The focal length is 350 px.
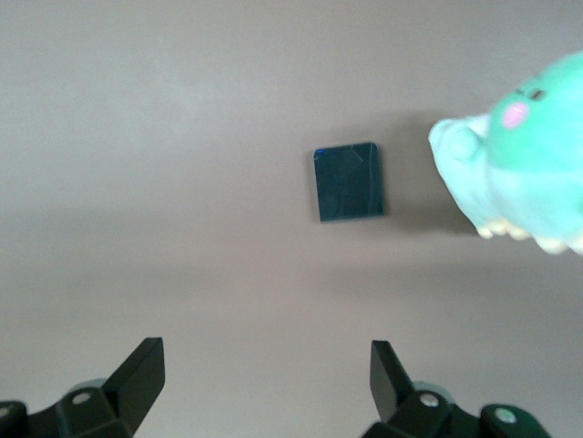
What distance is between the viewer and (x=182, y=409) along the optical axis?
478 millimetres

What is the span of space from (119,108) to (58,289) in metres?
0.25

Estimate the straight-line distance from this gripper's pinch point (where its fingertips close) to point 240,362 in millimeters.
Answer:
323

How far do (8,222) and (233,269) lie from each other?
0.977 feet

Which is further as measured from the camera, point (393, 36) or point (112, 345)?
point (112, 345)

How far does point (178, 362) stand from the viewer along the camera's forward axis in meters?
0.47

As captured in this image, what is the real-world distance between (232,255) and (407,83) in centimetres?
27.8

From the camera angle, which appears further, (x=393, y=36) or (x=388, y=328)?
(x=388, y=328)

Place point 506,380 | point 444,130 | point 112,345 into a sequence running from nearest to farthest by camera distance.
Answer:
point 444,130 < point 506,380 < point 112,345

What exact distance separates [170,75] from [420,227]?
1.091 feet

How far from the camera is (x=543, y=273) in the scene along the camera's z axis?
40.0cm

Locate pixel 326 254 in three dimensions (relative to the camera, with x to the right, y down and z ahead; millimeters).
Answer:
(39, 40, 420)

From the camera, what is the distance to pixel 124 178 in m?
0.42

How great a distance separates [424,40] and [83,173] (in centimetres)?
41.9

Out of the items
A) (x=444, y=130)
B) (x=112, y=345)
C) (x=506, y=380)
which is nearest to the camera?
(x=444, y=130)

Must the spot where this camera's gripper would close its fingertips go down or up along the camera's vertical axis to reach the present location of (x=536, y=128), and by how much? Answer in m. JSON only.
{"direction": "up", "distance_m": 0.118}

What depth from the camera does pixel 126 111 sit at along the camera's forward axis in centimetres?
40.9

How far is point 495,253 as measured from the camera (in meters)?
0.40

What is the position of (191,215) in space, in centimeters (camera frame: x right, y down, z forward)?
(-12.3, -0.6, 42.5)

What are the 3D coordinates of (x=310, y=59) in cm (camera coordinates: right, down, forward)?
(1.8, -17.4, 38.0)

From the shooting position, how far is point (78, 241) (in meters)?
0.44

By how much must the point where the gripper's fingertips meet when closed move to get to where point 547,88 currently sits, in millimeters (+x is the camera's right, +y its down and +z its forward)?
(172, -144, 57)

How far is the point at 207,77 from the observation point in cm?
39.3

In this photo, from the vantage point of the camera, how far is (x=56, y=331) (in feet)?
1.55

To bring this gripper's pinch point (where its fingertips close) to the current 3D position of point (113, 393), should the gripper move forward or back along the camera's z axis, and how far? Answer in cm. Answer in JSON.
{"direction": "back", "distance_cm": 5.1}

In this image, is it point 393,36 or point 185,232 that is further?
point 185,232

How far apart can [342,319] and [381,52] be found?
30.8 cm
